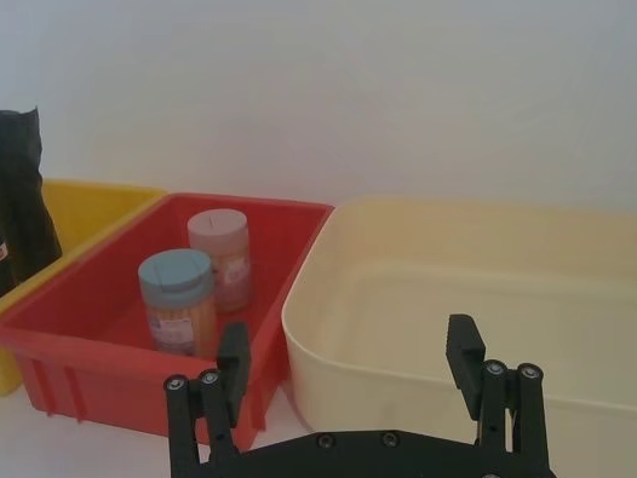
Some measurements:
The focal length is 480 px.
How much depth separates the spot at [21, 303] from the spot at [438, 243]?
a: 0.61 metres
b: 0.31 metres
c: 1.23 metres
d: 0.15 metres
d: 0.15 metres
At what distance from the camera does the spot at [546, 246] appear?
a: 0.46 metres
b: 0.24 metres
c: 0.86 metres
d: 1.62 metres
a: 0.46 metres
How far is the spot at [425, 5] from me, looking through this camera?
a: 0.85 metres
b: 0.44 metres
b: 0.44 metres
Please estimate how far the spot at [526, 264] lies from the spot at [21, 303].
a: 0.43 metres
b: 0.91 metres
c: 1.91 metres
a: 0.43 metres
depth from camera for the spot at [38, 102]
a: 1.09 metres
b: 2.12 metres
c: 0.56 metres
c: 0.56 metres
How far away from the viewer does the spot at [229, 28] sit?
a: 0.48 metres
b: 0.28 metres
a: 0.48 metres
From where this photo was taken, how far away is the spot at [526, 264]?
a: 0.23 metres
b: 0.47 metres
b: 0.47 metres
